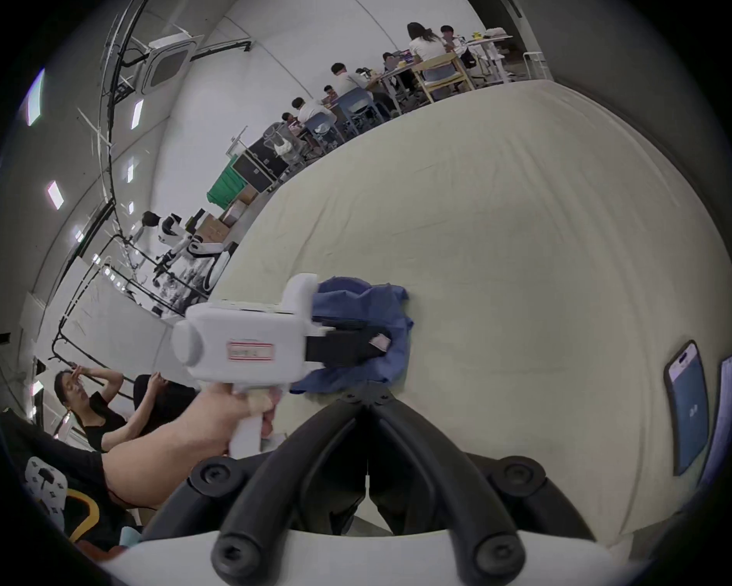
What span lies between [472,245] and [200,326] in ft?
1.131

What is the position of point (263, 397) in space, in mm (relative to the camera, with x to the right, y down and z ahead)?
(-98, 100, 182)

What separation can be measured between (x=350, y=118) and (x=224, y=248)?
251.1 cm

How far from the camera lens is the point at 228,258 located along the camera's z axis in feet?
7.762

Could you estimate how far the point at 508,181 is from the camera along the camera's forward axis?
12.58 inches

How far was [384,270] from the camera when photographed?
0.380 metres

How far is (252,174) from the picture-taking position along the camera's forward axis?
14.545 ft

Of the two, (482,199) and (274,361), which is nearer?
(274,361)

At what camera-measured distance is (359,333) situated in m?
0.238

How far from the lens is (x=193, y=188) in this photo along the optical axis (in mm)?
6479

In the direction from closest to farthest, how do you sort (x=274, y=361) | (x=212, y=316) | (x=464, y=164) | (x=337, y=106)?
(x=212, y=316) → (x=274, y=361) → (x=464, y=164) → (x=337, y=106)

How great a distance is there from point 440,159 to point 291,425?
0.670m

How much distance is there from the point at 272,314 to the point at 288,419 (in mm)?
262

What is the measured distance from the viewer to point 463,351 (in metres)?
0.236

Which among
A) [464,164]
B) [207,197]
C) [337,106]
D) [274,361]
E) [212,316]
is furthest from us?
[207,197]

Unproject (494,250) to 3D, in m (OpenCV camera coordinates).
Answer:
(0.182, -0.060, 0.275)

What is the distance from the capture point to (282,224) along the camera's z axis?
2.896ft

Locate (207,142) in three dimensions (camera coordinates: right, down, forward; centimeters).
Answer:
(-586.6, -555.2, 546.7)

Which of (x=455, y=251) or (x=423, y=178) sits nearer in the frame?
(x=455, y=251)

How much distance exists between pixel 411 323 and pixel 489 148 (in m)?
0.462

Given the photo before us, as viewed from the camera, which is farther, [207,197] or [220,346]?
[207,197]

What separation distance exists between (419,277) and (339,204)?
1.423ft

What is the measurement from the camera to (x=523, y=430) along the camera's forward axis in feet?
0.506
